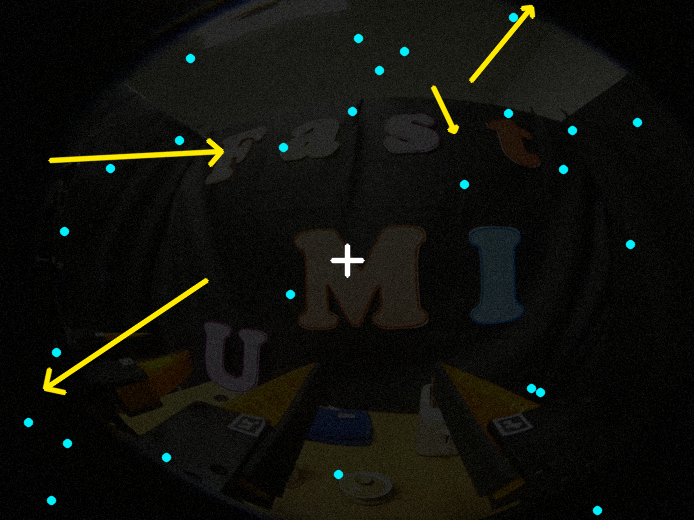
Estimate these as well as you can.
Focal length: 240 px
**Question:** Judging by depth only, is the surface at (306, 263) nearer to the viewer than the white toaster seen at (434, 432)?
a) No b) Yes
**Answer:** a) No

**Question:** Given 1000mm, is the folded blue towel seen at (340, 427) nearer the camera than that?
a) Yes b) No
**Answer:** a) Yes

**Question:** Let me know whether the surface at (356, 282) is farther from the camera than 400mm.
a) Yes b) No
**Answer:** a) Yes

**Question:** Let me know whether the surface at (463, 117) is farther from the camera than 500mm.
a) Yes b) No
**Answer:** a) Yes

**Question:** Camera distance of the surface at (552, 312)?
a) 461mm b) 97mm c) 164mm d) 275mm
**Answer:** a) 461mm

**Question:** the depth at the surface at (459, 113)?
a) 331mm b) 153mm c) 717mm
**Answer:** c) 717mm

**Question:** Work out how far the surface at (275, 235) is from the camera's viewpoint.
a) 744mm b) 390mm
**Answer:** a) 744mm

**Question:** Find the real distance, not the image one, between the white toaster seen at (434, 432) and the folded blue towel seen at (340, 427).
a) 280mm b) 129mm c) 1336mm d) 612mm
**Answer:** a) 280mm

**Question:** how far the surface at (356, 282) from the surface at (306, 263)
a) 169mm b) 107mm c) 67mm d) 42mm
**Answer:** a) 169mm

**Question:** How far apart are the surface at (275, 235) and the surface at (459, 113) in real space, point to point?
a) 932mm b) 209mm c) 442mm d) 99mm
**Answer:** a) 932mm

